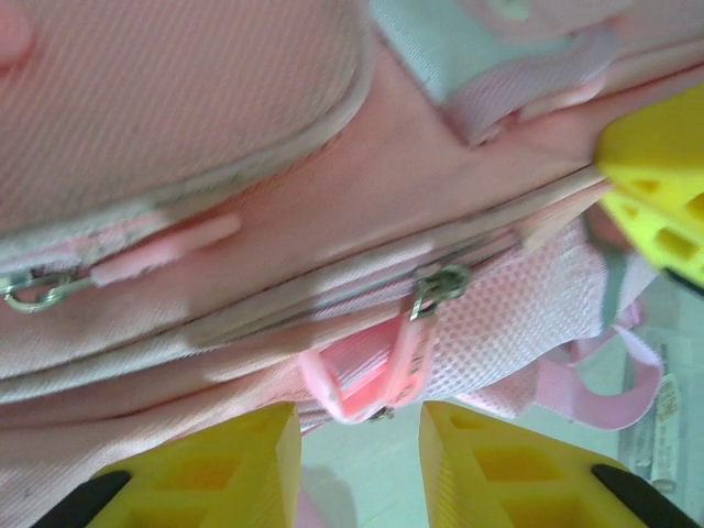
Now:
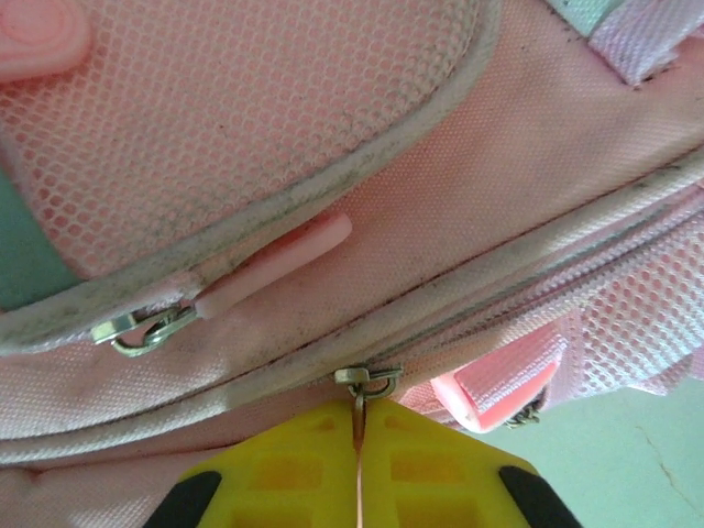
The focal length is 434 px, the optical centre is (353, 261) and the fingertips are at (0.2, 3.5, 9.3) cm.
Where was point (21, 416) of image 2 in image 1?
out of view
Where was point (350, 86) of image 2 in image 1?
[246, 109]
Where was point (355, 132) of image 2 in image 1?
[246, 145]
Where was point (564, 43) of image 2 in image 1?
[423, 110]
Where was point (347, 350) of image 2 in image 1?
[227, 327]
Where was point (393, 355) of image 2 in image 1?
[266, 333]
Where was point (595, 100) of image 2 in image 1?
[442, 155]
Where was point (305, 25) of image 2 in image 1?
[216, 58]
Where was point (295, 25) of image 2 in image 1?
[208, 57]
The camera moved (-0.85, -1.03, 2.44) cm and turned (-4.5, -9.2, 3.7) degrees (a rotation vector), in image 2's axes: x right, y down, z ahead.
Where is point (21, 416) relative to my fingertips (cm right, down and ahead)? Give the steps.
Same point in image 1: out of view, so can't triangulate
Depth by eye ≈ 7.7 cm
Right of the camera = (x - centre x) × depth / focal length = (21 - 353) × 7.7 / 434 = -5.9 cm
Down from the camera = (y - centre y) × depth / focal length = (416 - 261) × 7.7 / 434 = 2.8 cm
Offset = (right, down, depth) - fingertips = (-5.9, 2.8, 7.7) - (0.2, 3.5, 9.3) = (-6.1, -0.7, -1.6) cm
Between the fingers? no
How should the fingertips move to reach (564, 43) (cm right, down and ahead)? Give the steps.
Same point in image 1: (423, 110)
Lens distortion: small
With the camera's turn undone = (423, 110) rotated by (4.5, 9.2, -3.7) degrees = (489, 57)
Shift in x = 489 - 564 = -75 px
Pixels from centre = 489 - 353 = 136 px
Depth = (focal length × move right - pixels from centre × move ahead) / shift = (434 × (-0.85) - 136 × 2.44) / (-75) = (-368.9 - 331.84) / (-75) = -700.74 / (-75) = 9.3 cm
Right of the camera = (x - centre x) × depth / focal length = (564 - 353) × 9.3 / 434 = 4.5 cm
Down from the camera = (y - centre y) × depth / focal length = (43 - 261) × 9.3 / 434 = -4.7 cm
Offset = (right, down, depth) - fingertips = (4.5, -4.7, 9.3) - (0.2, 3.5, 9.3) = (4.3, -8.2, 0.0) cm
Between the fingers? no
